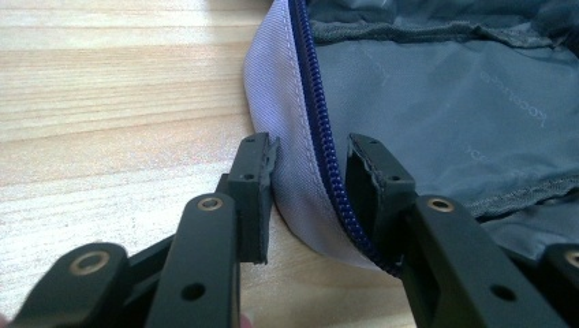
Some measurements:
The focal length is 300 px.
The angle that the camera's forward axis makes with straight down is 26°.
